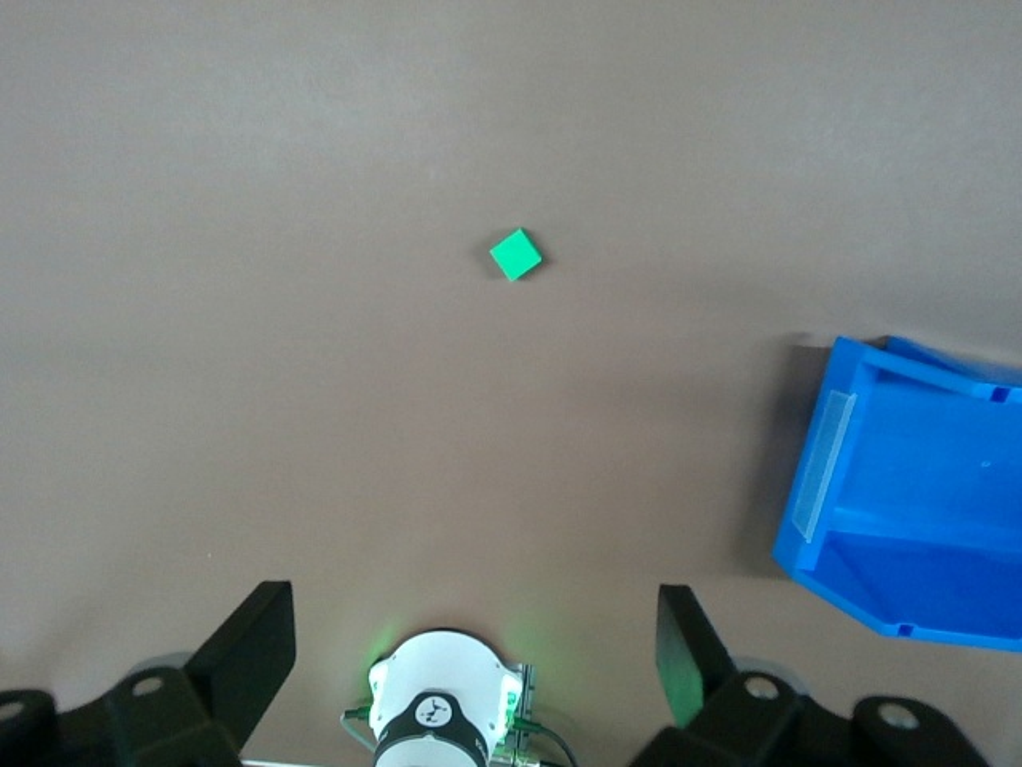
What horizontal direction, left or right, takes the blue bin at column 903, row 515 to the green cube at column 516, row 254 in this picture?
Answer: left
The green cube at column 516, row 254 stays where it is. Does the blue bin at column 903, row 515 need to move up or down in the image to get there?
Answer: up
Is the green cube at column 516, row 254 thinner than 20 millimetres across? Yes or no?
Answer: no
